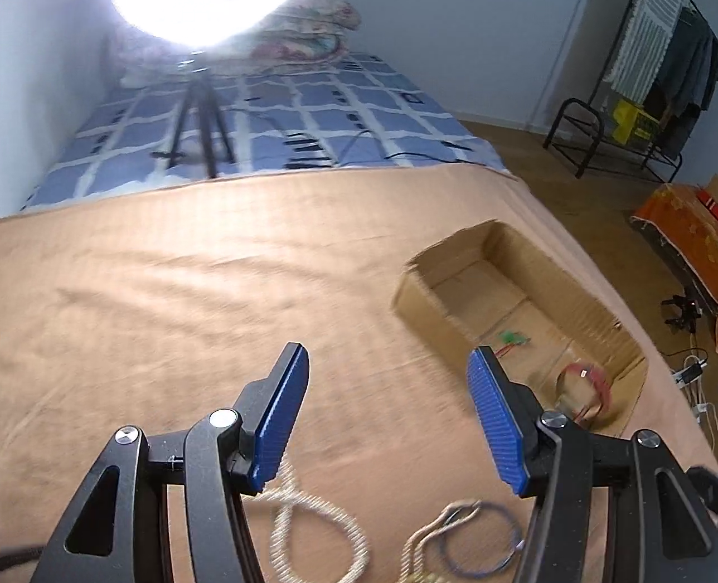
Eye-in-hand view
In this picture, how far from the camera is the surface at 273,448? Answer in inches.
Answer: 3.0in or so.
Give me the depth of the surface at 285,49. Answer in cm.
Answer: 81.4cm, roughly.
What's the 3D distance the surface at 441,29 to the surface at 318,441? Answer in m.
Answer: It comes to 1.759m.
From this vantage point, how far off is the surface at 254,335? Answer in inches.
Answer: That's 12.5in.
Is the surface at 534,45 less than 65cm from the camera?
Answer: No
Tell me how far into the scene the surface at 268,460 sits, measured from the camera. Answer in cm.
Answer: I'd estimate 7.3cm.
